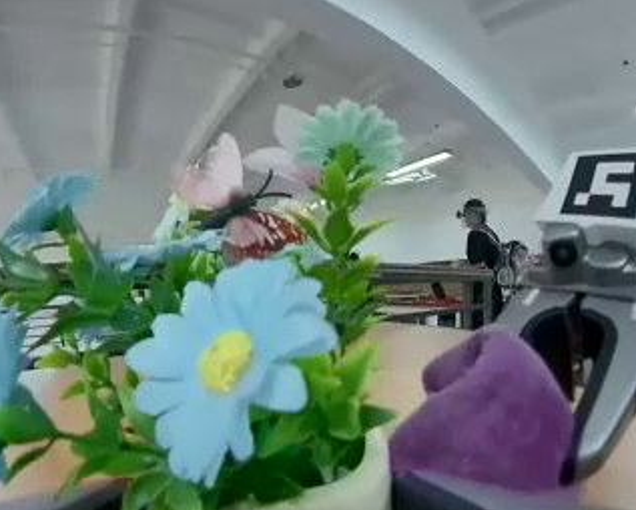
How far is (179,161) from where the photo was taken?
5.228 meters

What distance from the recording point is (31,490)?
109 mm

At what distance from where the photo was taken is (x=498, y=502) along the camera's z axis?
0.229 ft

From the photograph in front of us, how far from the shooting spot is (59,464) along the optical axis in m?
0.147

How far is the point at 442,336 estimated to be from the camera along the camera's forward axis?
71.7 cm
